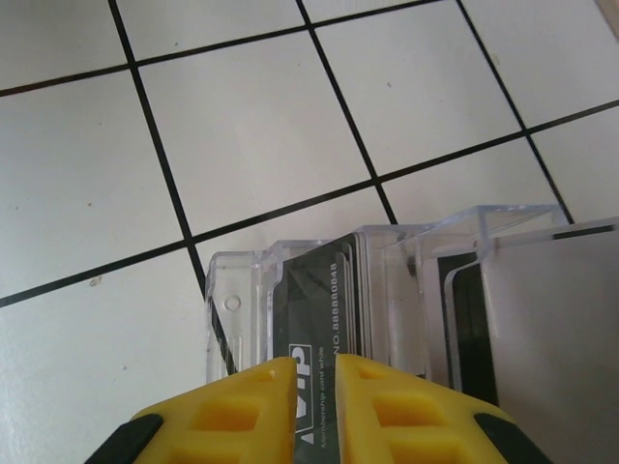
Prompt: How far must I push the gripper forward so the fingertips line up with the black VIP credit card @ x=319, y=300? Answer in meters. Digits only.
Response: 0.031

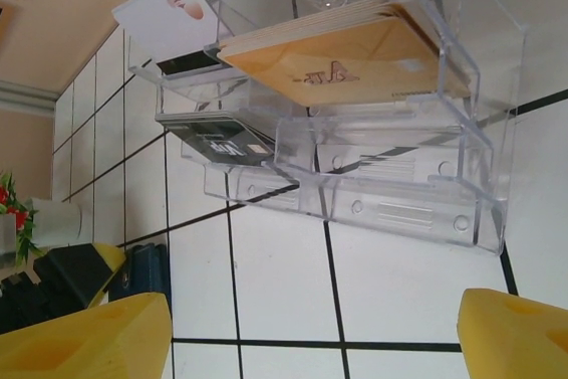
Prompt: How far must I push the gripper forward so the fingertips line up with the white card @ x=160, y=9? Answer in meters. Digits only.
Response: 0.147

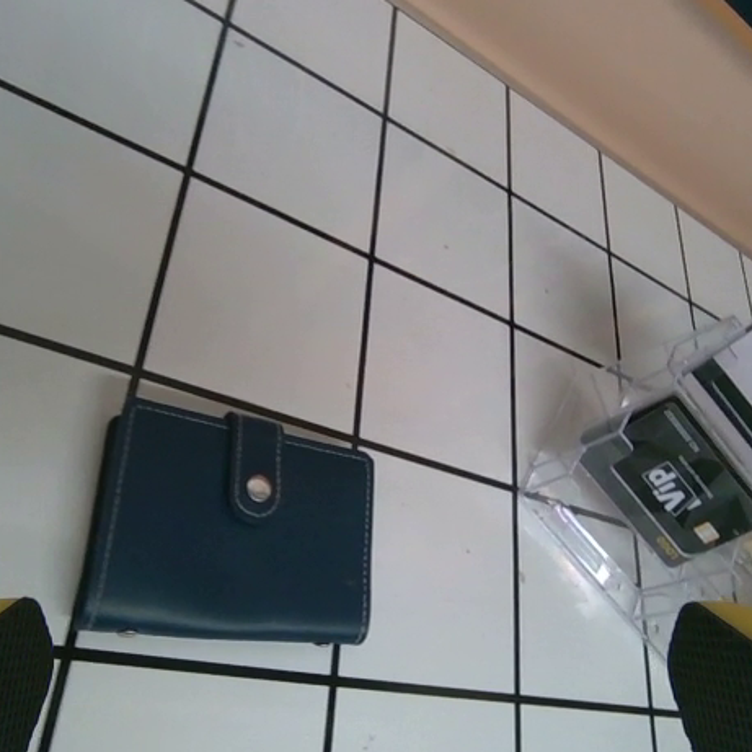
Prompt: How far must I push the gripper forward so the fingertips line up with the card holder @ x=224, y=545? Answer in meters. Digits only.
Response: 0.109

